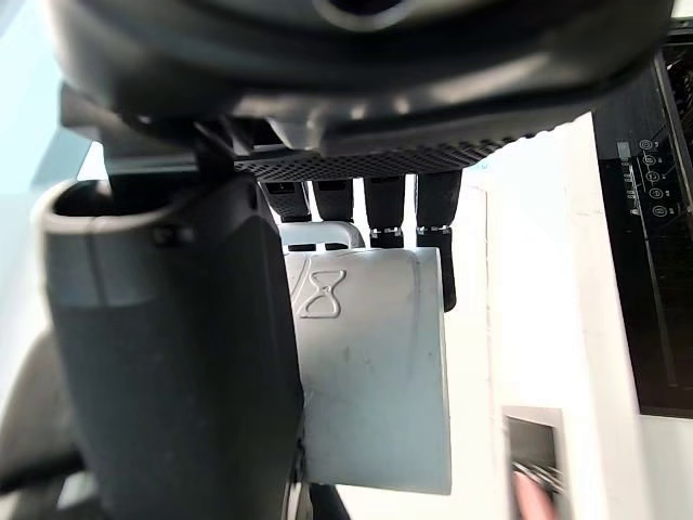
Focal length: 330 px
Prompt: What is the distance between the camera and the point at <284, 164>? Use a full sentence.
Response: The camera's distance to the point at <284, 164> comes out to 3.6 in.

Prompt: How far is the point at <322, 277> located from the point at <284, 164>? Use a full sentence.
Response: The actual distance between the point at <322, 277> and the point at <284, 164> is close to 1.4 in.

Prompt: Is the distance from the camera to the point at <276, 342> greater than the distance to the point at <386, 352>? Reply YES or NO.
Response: NO

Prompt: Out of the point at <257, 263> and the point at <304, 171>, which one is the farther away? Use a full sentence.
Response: Comparing how far the point at <257, 263> and the point at <304, 171> are from the camera, the farther is the point at <304, 171>.

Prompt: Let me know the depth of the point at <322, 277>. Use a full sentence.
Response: Measured from the camera, the point at <322, 277> is 4.2 in away.

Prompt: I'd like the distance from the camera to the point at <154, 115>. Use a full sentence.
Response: The camera is separated from the point at <154, 115> by 1.9 in.

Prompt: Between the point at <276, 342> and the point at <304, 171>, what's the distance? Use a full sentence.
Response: The distance separating the point at <276, 342> and the point at <304, 171> is roughly 2.1 in.

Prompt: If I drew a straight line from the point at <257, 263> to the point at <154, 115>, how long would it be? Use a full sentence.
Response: Between the point at <257, 263> and the point at <154, 115>, the distance is 1.1 in.

